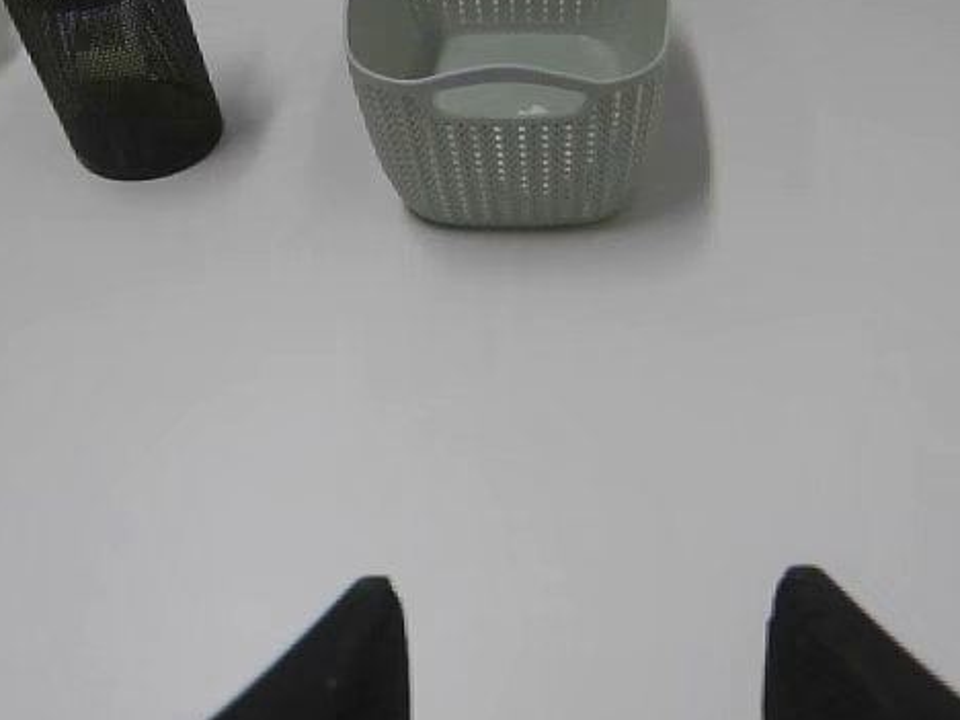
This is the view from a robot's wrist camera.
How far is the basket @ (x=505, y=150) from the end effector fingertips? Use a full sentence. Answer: The distance from the fingertips to the basket @ (x=505, y=150) is 35.9 centimeters.
